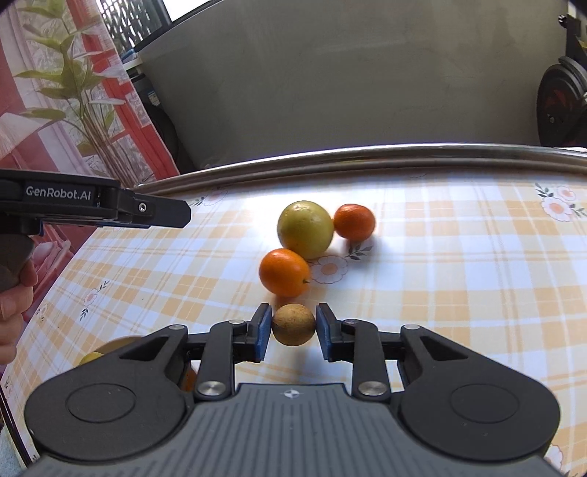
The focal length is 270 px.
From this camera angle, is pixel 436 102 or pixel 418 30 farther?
pixel 436 102

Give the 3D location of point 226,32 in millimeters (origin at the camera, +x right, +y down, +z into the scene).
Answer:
(-320, -1030, 1027)

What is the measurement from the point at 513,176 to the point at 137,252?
0.48 m

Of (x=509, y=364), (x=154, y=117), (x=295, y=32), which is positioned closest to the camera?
(x=509, y=364)

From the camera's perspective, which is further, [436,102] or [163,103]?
[163,103]

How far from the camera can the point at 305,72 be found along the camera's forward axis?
1101mm

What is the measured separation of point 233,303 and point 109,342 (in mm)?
120

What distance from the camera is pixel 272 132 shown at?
1.40 meters

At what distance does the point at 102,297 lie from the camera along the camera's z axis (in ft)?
0.95

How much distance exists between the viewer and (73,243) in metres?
0.68

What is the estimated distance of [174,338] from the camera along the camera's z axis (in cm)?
8.2

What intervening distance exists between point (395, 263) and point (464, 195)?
11.2 centimetres

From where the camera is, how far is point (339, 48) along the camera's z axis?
38.13 inches

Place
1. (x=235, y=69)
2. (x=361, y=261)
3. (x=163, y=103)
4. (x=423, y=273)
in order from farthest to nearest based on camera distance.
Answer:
1. (x=163, y=103)
2. (x=235, y=69)
3. (x=361, y=261)
4. (x=423, y=273)

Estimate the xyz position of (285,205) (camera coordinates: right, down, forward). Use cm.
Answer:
(-0.7, -4.2, 30.7)

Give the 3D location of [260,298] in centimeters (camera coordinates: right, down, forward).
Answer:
(-2.5, 4.5, 21.8)

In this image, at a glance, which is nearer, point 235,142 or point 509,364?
point 509,364

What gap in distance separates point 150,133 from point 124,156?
138 millimetres

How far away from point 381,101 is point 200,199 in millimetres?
1066

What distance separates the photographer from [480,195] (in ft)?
0.72

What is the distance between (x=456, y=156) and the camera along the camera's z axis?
252mm

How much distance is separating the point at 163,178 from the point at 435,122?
3.942 ft

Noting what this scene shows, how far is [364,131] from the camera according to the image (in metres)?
1.23
